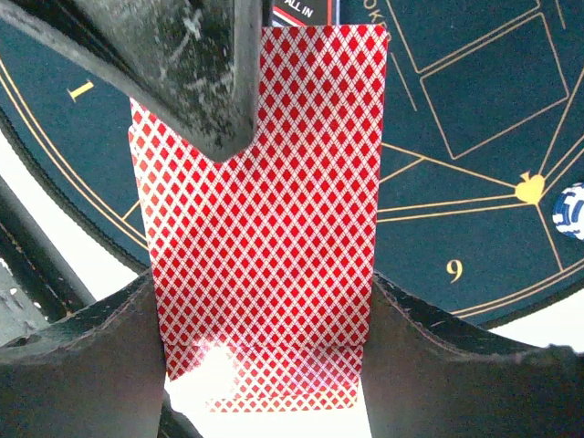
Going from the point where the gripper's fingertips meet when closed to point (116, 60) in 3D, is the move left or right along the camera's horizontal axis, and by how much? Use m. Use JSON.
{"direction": "left", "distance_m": 0.022}

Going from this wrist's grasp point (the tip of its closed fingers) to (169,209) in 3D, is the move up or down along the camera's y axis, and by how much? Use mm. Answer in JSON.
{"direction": "up", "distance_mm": 21}

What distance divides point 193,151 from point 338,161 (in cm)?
3.7

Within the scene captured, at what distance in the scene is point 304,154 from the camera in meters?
0.100

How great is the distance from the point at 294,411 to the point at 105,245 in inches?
9.31

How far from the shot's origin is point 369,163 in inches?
4.03

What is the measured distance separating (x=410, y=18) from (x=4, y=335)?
349mm

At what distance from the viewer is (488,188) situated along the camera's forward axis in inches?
11.20

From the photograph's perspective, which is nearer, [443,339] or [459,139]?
[443,339]

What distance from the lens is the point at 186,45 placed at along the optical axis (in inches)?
2.77

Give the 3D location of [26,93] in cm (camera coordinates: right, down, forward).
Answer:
(-16.4, -7.8, 23.0)

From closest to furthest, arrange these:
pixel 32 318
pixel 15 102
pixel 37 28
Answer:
pixel 37 28
pixel 15 102
pixel 32 318

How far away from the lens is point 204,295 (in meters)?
0.112

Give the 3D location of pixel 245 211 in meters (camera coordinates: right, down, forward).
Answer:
(-0.013, -0.002, 0.105)

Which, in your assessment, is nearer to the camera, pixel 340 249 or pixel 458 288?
pixel 340 249

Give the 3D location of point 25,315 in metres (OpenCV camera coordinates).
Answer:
(-0.188, 0.068, 0.262)

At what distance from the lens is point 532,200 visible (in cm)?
29.1

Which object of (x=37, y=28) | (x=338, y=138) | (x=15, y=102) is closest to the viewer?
(x=37, y=28)

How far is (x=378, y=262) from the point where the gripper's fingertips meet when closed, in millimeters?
154

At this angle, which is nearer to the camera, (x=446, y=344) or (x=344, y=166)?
(x=446, y=344)

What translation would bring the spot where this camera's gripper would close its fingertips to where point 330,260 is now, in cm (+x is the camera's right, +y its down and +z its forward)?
(2.2, -0.6, -3.8)

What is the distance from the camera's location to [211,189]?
4.02 inches

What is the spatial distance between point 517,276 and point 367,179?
25.3cm

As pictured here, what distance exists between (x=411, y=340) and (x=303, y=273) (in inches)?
1.44

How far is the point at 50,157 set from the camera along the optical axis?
0.240 metres

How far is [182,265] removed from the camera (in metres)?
0.109

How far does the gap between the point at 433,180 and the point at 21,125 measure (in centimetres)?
27.3
